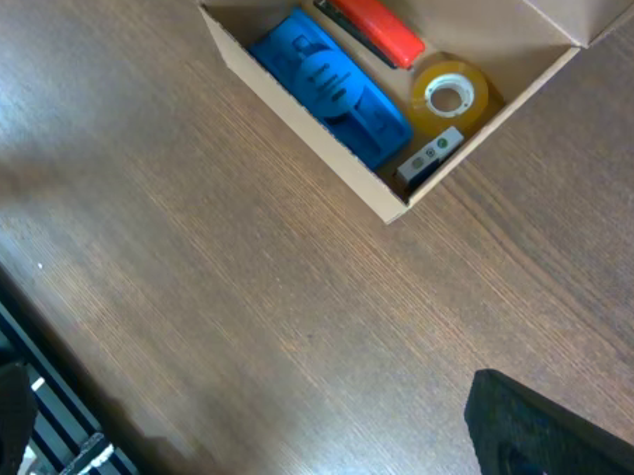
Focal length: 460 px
(1) How much more forward travel do the fingers need to be level with the box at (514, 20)?
[a] 65 mm
[b] 34 mm
[c] 238 mm
[d] 125 mm
Solution: [c]
(2) Tell me the sideways offset of the box relative to the end effector.
[a] 162 mm left
[b] 162 mm right
Solution: [b]
(3) Say whether I should move up or down, in my camera's view, to point at the box.
[a] up
[b] down
Solution: [a]
